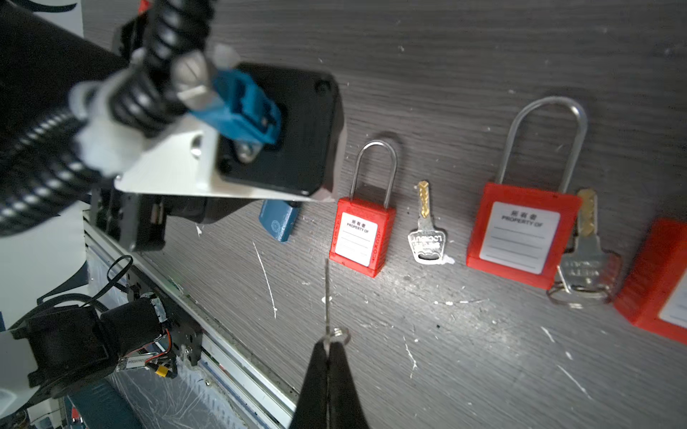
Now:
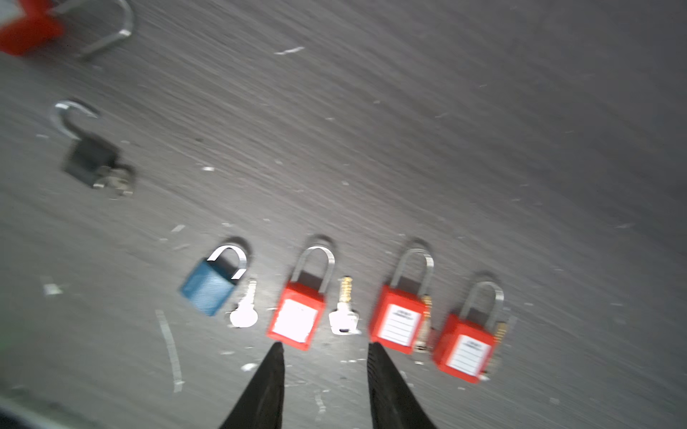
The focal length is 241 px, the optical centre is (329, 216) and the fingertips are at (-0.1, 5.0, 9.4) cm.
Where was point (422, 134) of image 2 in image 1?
out of view
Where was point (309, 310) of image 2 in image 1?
[369, 225]
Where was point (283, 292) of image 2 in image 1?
[338, 207]
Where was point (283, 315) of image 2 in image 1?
[342, 235]
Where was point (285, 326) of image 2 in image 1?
[347, 248]
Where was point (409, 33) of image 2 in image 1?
out of view
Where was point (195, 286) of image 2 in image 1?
[266, 212]
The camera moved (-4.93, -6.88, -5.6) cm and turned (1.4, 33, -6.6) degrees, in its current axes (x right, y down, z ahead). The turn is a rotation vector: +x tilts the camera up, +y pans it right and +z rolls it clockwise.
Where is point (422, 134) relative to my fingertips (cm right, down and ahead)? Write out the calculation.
In image 1: out of view, so can't triangulate
Depth by eye ≈ 21.3 cm
Right of the camera ≈ 8.2 cm
Down from the camera ≈ -6.8 cm
Offset = (right, down, depth) - fingertips = (8.2, -6.8, 21.3) - (-0.1, 5.0, 9.4) = (8.3, -11.8, 11.9) cm
Is that point where the fingertips would close? no
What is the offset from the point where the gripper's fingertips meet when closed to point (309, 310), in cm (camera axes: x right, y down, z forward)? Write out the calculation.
In image 1: (369, 225)
Lens distortion: small
Corrected for the turn = (369, 225) rotated by (-1.4, -33, 6.6) degrees = (222, 228)
Parallax in x = 222 - 309 = -87 px
Pixels from centre = 222 - 329 = -107 px
Depth = (focal length * move right - pixels from centre * move ahead) / parallax = (241 * (-4.93) - (-107) * (-5.6)) / (-87) = (-1188.13 - 599.2) / (-87) = -1787.33 / (-87) = 20.5 cm
Right of the camera ≈ -1.7 cm
Down from the camera ≈ 7.6 cm
Offset = (right, down, depth) - fingertips = (-1.7, 7.6, 20.5) - (-0.1, 5.0, 9.4) = (-1.6, 2.6, 11.1) cm
Is that point where the fingertips would close? no
